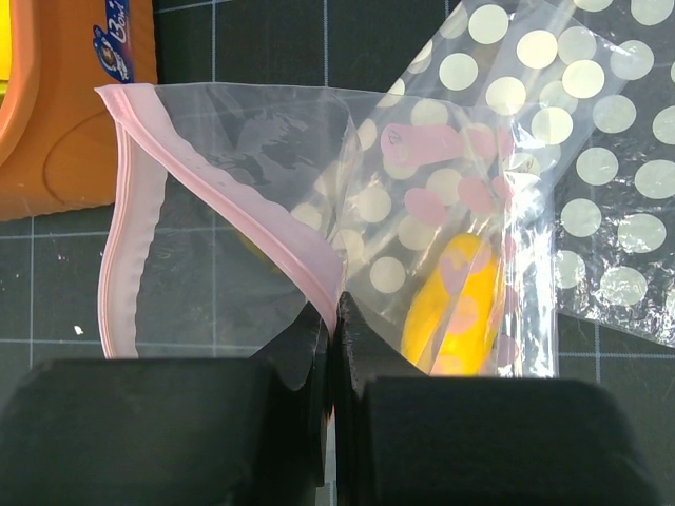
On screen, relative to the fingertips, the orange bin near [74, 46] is higher.
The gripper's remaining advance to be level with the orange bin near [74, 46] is 18.7 cm.
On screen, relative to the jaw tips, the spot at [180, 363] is lower.
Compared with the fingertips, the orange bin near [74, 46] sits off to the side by 16.8 cm left.
